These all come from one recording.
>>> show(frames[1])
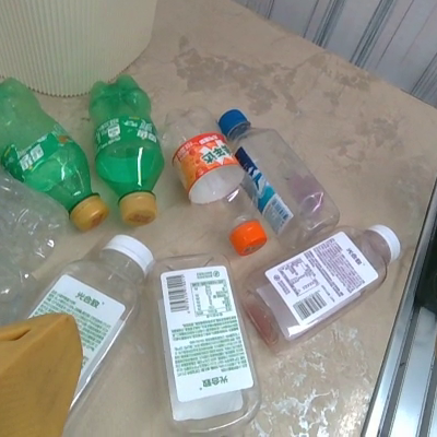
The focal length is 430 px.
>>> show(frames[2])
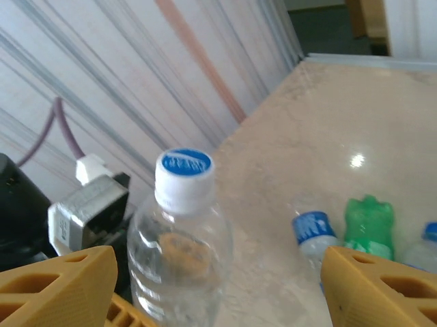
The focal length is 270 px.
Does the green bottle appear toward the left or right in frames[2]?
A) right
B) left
A) right
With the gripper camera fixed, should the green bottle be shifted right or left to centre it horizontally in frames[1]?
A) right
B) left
A) right
